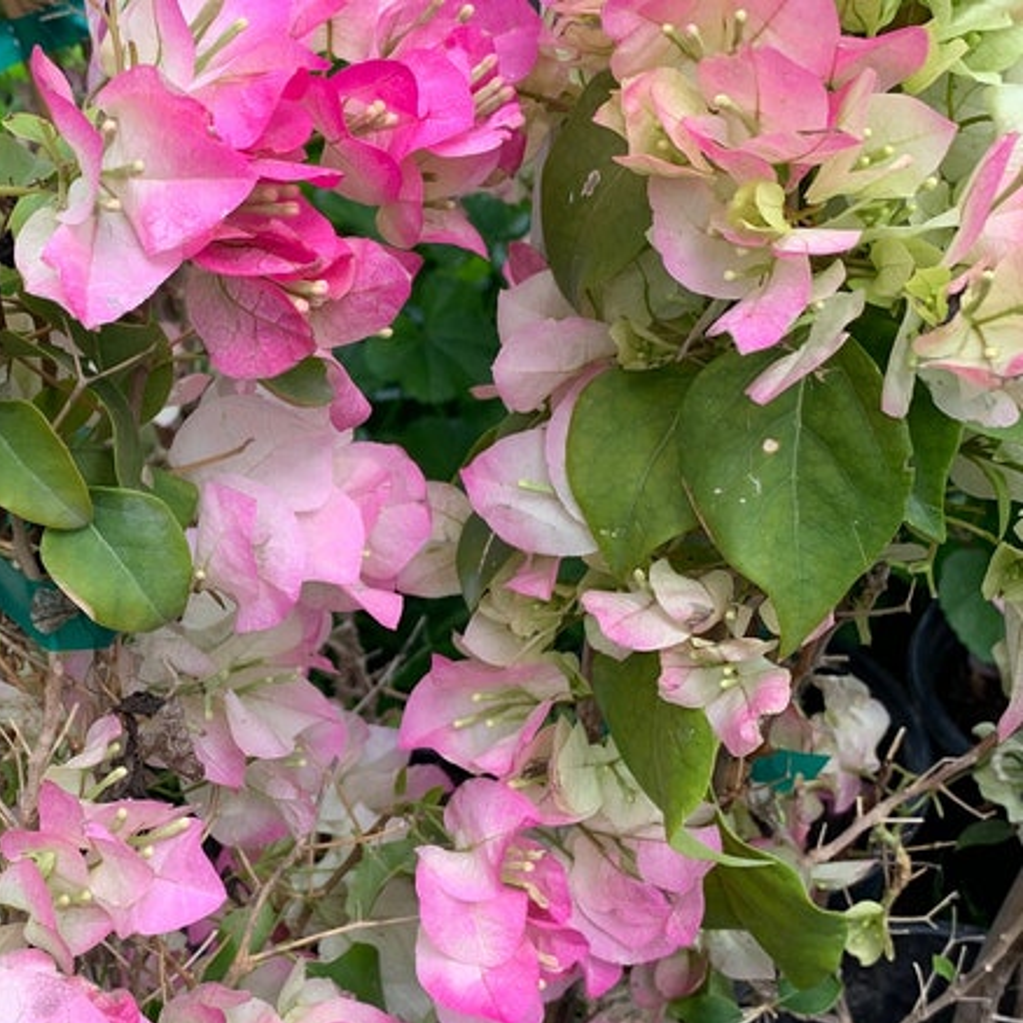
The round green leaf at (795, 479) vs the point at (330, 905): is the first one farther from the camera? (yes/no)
No.
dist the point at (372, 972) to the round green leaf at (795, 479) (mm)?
185
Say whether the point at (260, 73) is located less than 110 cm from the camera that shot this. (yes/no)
Yes.
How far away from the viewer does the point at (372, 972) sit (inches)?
24.5
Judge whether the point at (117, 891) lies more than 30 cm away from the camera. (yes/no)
Yes.
